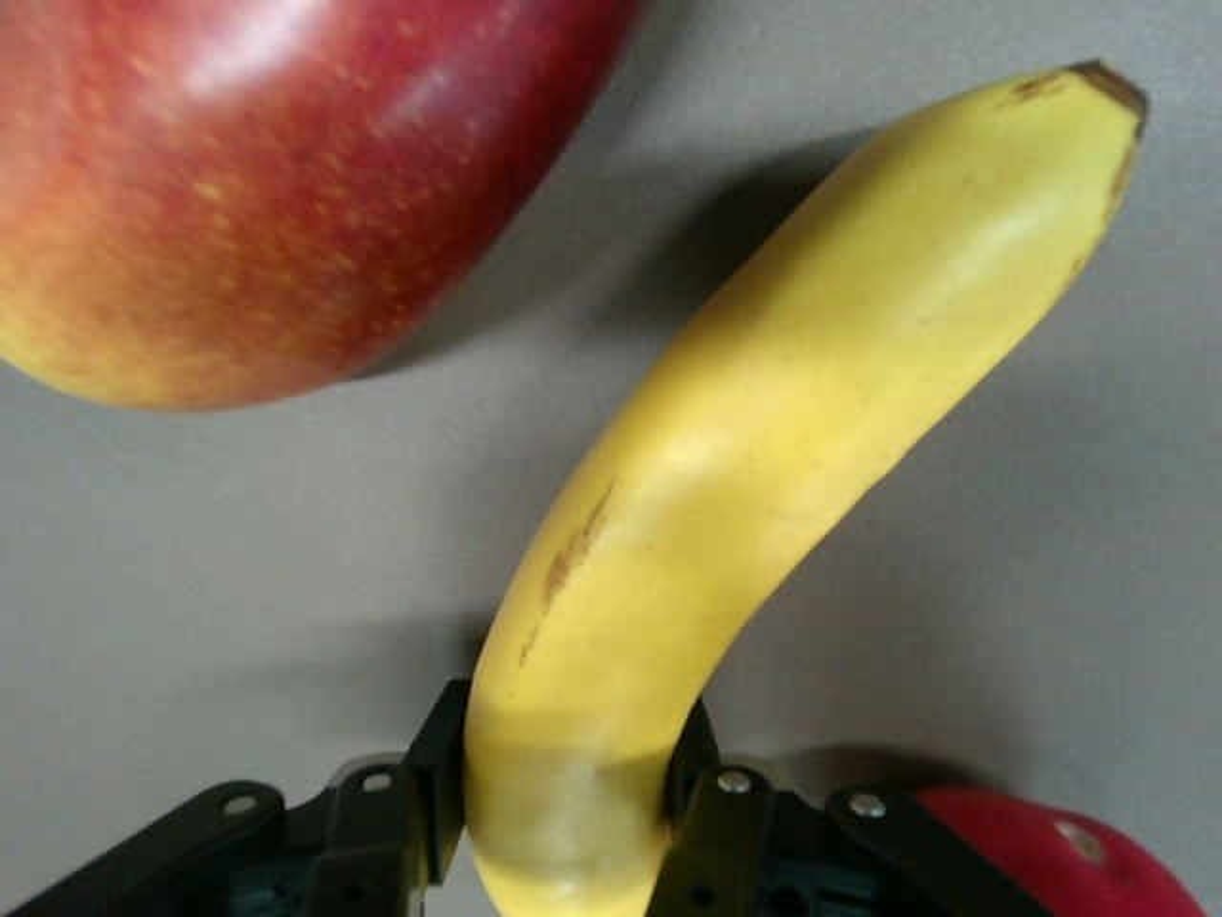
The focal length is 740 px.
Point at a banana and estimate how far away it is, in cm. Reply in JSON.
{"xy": [948, 234], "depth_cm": 8.9}
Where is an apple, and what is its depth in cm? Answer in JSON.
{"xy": [249, 186], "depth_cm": 8.2}
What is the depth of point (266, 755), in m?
0.170
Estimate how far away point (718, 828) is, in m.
0.104
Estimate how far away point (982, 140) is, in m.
0.089
